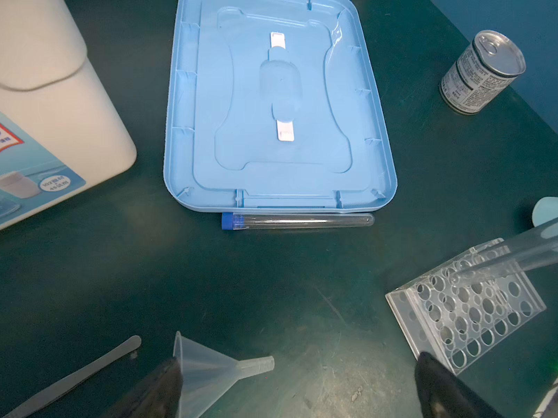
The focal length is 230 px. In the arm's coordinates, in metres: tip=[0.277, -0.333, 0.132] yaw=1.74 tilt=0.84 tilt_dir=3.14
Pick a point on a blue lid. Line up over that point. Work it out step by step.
Blue lid: at (278, 141)
Spot straight below the gripper: (267, 346)
Error right in the image ≈ 0.005 m
Error up in the image ≈ 0.198 m
Image right, in the arm's axes = (cos(yaw), sin(yaw)) = (cos(1.74), sin(1.74)) = (-0.168, 0.986)
Image up, in the arm's axes = (-sin(yaw), cos(yaw)) = (-0.986, -0.168)
Move = error right × image right + error up × image up = 0.005 × (-0.168, 0.986) + 0.198 × (-0.986, -0.168) = (-0.196, -0.028) m
Goal = tip + move = (0.277, -0.333) + (-0.196, -0.028) = (0.081, -0.361) m
Length of the move = √((-0.196)² + (-0.028)²) = 0.198 m
Lined up before the move (within 0.02 m)? 0.198 ≥ 0.02, so no
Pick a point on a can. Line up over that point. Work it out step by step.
Can: at (490, 64)
Spot straight below the gripper: (267, 346)
Error right in the image ≈ 0.258 m
Error up in the image ≈ 0.296 m
Image right, in the arm's axes = (cos(yaw), sin(yaw)) = (cos(1.74), sin(1.74)) = (-0.168, 0.986)
Image up, in the arm's axes = (-sin(yaw), cos(yaw)) = (-0.986, -0.168)
Move = error right × image right + error up × image up = 0.258 × (-0.168, 0.986) + 0.296 × (-0.986, -0.168) = (-0.335, 0.205) m
Goal = tip + move = (0.277, -0.333) + (-0.335, 0.205) = (-0.058, -0.128) m
Length of the move = √((-0.335)² + 0.205²) = 0.393 m
Lined up before the move (within 0.02 m)? 0.393 ≥ 0.02, so no
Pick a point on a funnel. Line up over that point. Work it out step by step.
Funnel: at (211, 372)
Spot straight below the gripper: (267, 346)
Error right in the image ≈ -0.044 m
Error up in the image ≈ -0.017 m
Image right, in the arm's axes = (cos(yaw), sin(yaw)) = (cos(1.74), sin(1.74)) = (-0.168, 0.986)
Image up, in the arm's axes = (-sin(yaw), cos(yaw)) = (-0.986, -0.168)
Move = error right × image right + error up × image up = -0.044 × (-0.168, 0.986) + (-0.017) × (-0.986, -0.168) = (0.024, -0.041) m
Goal = tip + move = (0.277, -0.333) + (0.024, -0.041) = (0.301, -0.374) m
Length of the move = √(0.024² + (-0.041)²) = 0.048 m
Lined up before the move (within 0.02 m)? 0.048 ≥ 0.02, so no
